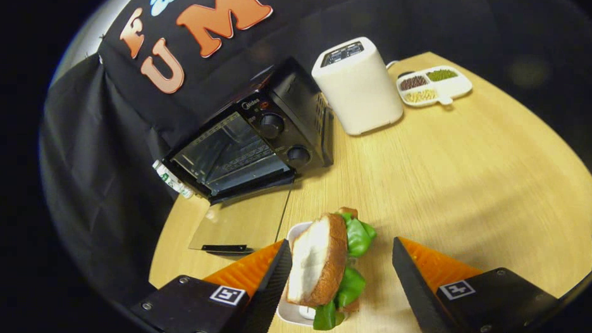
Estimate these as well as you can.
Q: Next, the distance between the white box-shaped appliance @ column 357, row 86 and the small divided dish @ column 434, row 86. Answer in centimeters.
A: It's about 18cm.
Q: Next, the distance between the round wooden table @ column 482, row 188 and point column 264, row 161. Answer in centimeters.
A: It's about 40cm.
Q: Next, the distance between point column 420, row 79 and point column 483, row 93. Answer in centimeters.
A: It's about 15cm.
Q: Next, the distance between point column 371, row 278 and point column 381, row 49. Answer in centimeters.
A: It's about 71cm.
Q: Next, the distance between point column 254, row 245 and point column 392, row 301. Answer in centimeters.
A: It's about 26cm.
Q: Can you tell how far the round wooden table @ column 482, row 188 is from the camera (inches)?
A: 7in or so.
